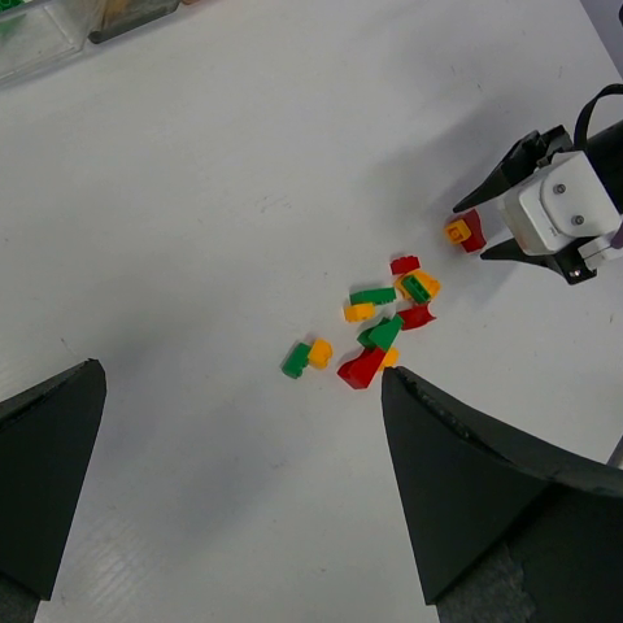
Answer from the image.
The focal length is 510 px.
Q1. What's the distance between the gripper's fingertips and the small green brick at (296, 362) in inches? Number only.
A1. 7.9

